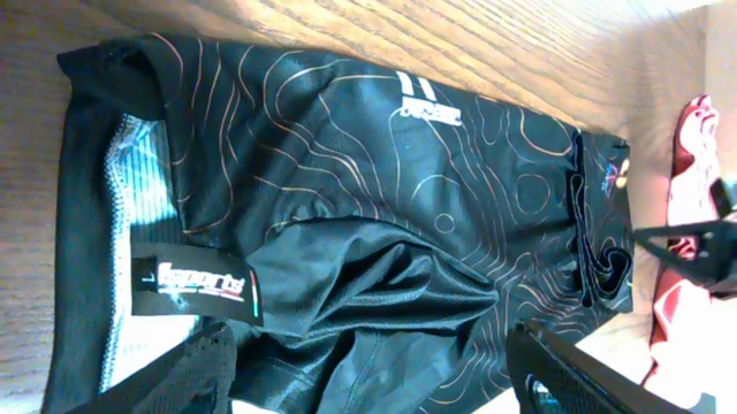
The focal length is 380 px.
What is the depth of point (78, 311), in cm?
12.8
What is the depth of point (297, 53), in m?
0.171
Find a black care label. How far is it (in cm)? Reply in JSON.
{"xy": [192, 281], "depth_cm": 13.4}
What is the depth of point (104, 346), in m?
0.130
